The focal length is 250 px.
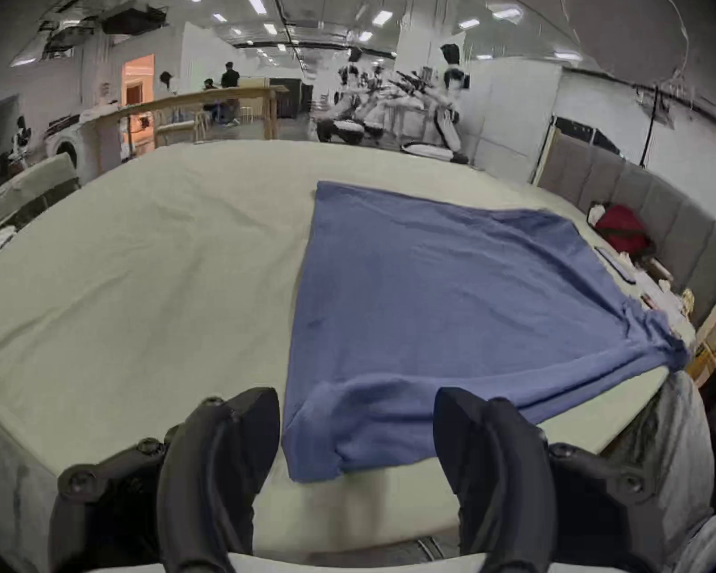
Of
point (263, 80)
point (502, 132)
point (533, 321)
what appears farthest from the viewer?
point (263, 80)

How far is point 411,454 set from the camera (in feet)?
0.429

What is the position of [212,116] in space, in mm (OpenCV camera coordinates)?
(-3542, -4117, 4597)

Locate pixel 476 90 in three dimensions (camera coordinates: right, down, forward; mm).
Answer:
(1650, -2711, 2568)

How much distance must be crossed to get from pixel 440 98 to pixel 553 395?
258.1cm

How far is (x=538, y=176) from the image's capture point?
1.100 meters

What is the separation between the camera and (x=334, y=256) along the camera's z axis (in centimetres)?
26.9

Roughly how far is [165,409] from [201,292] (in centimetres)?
11.1

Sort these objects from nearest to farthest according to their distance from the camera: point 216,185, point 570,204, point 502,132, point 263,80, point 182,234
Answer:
point 182,234, point 216,185, point 570,204, point 502,132, point 263,80

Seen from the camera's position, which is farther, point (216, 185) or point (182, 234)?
point (216, 185)

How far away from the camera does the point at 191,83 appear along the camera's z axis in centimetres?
398.9

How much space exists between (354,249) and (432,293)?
10.1 cm

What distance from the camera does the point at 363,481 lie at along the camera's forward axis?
11.6 cm

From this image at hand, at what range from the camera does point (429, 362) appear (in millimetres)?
184

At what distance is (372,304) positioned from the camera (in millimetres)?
222

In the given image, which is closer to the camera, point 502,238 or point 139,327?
point 139,327

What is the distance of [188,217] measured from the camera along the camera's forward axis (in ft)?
1.014

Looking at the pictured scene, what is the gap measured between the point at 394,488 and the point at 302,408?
73 millimetres

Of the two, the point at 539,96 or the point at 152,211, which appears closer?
the point at 152,211

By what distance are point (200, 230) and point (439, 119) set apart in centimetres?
268.9

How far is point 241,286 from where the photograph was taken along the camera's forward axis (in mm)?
216

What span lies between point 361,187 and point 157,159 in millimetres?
777

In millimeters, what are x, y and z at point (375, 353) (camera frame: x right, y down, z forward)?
(13, 50, 183)
